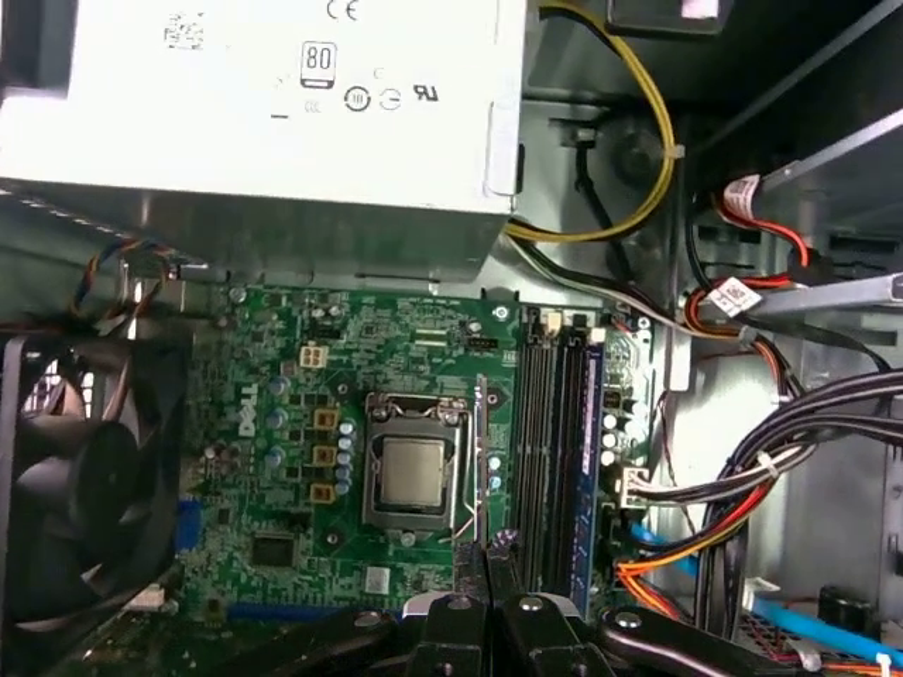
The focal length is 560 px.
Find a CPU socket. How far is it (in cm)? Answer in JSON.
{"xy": [412, 470], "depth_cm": 27.5}
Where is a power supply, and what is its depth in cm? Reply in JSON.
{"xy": [256, 99], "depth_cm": 13.9}
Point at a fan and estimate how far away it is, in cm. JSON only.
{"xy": [71, 481], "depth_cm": 16.5}
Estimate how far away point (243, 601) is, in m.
0.278
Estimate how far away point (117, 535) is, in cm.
19.3
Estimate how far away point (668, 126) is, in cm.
21.6
